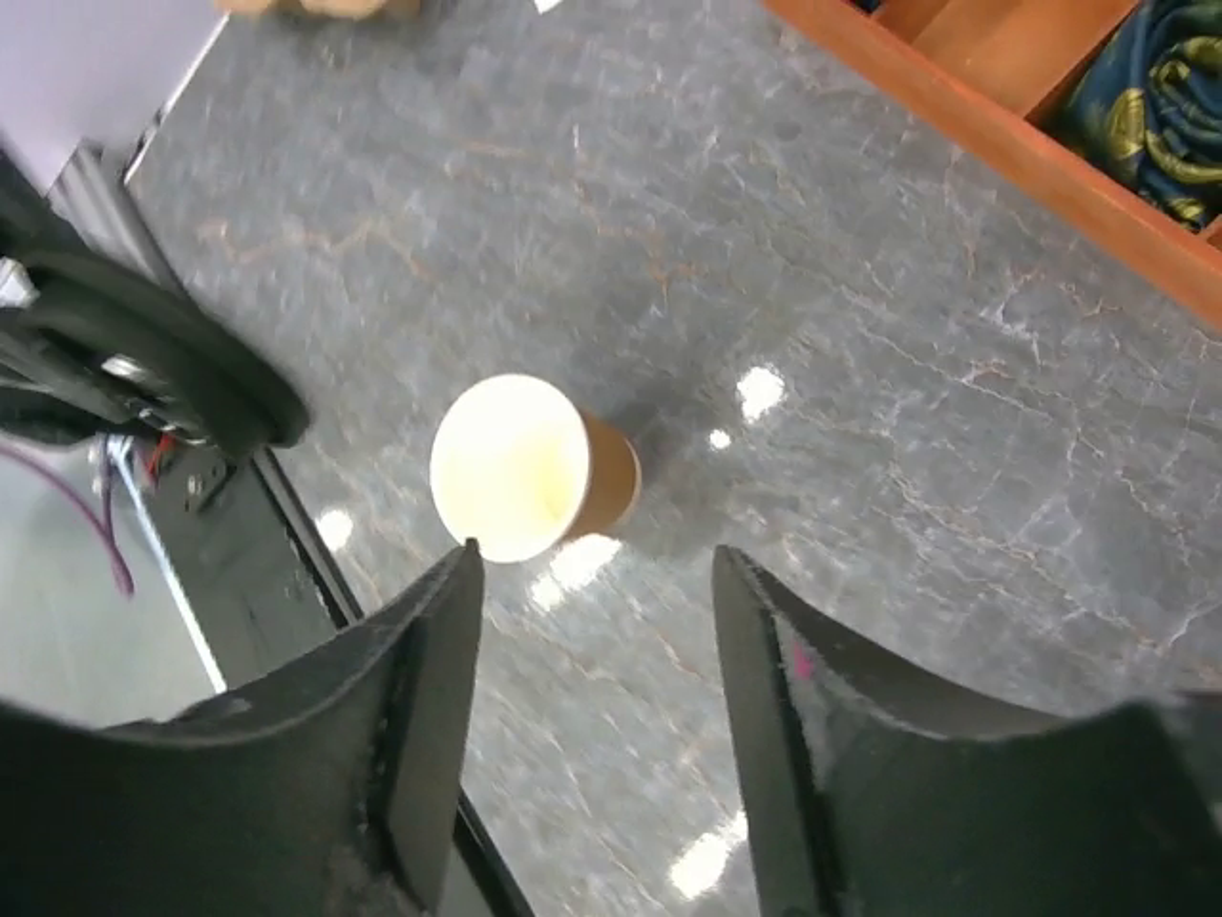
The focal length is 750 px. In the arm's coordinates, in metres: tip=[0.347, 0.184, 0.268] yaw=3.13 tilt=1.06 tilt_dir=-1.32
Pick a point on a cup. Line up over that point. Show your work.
Cup: pixel (531, 476)
Spot straight below the gripper: (817, 562)
Gap right in the image ≈ -0.126 m
Gap up in the image ≈ 0.045 m
Image right, in the arm's axes = (cos(yaw), sin(yaw)) = (cos(3.13), sin(3.13)) = (-1.000, 0.012)
Image up, in the arm's axes = (-sin(yaw), cos(yaw)) = (-0.012, -1.000)
Move = gap right × image right + gap up × image up = -0.126 × (-1.000, 0.012) + 0.045 × (-0.012, -1.000) = (0.125, -0.047) m
New position = tip + move = (0.347, 0.184) + (0.125, -0.047) = (0.472, 0.137) m
Length of the move = √(0.125² + (-0.047)²) = 0.134 m
Lined up before moving (within 0.02 m)? 0.134 ≥ 0.02, so no
